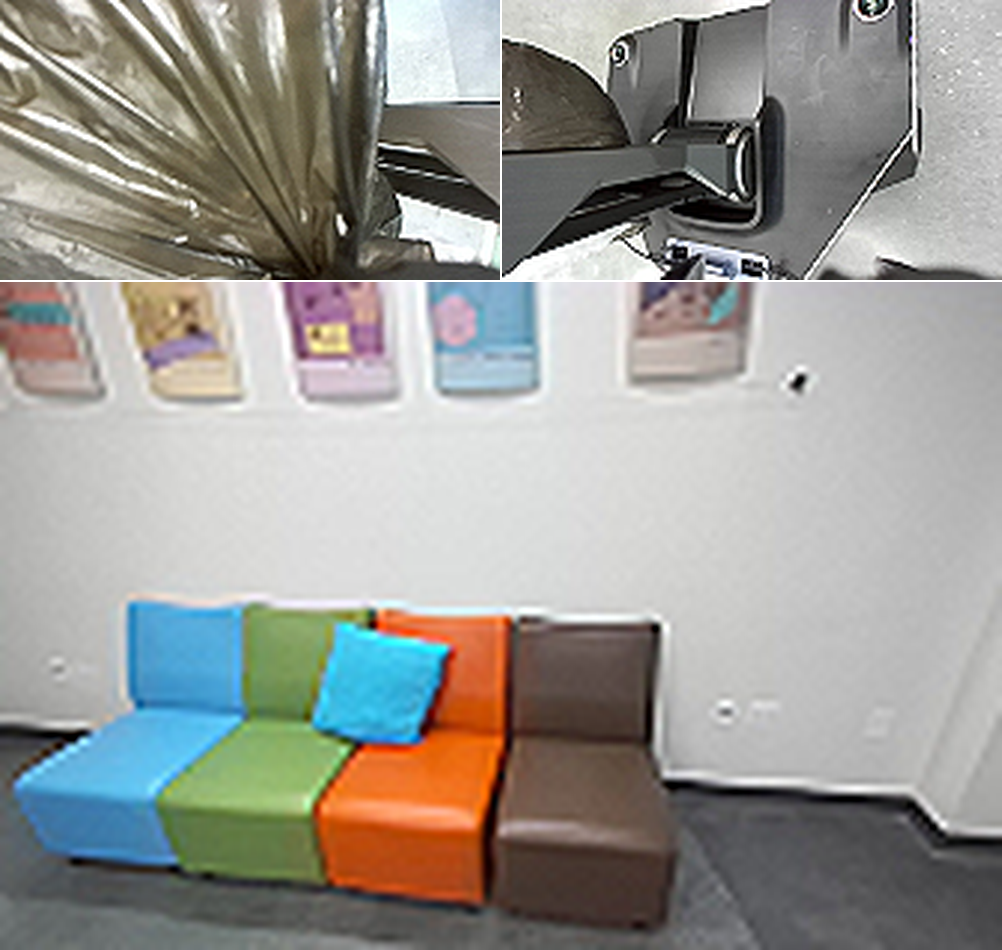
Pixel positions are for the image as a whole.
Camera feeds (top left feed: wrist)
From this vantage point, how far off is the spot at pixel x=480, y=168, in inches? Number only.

6.2

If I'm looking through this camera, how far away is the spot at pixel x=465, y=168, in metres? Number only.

0.164

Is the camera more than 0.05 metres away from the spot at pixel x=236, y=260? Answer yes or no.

Yes

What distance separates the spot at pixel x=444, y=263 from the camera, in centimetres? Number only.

6.9

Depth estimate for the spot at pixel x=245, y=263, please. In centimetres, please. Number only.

13.3

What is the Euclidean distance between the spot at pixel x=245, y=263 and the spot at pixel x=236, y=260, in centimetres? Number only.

0.5

